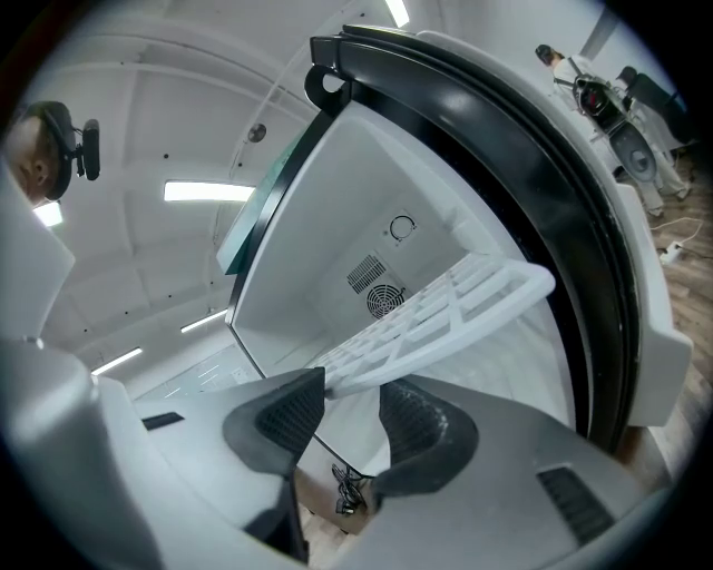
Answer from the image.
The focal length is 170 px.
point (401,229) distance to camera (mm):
290
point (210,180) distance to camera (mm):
1137
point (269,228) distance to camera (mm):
157
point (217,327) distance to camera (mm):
3338
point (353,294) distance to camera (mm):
375
